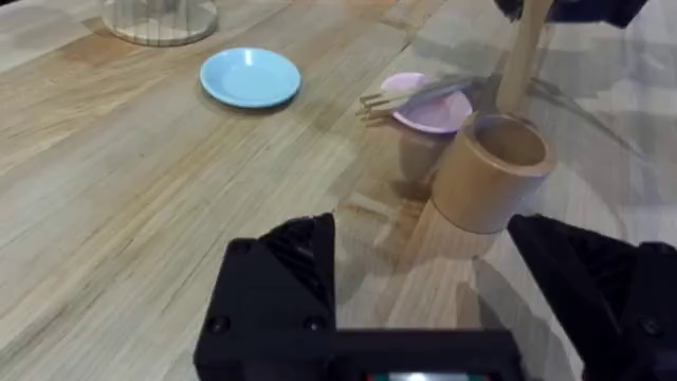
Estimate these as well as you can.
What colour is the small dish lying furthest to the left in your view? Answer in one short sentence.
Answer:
It is light blue.
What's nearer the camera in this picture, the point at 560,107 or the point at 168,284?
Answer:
The point at 168,284.
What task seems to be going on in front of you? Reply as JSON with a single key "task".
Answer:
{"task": "handling small tableware on a wooden table"}
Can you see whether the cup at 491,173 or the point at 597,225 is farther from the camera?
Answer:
The point at 597,225.
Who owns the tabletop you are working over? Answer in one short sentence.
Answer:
I can't tell from the photo who owns it.
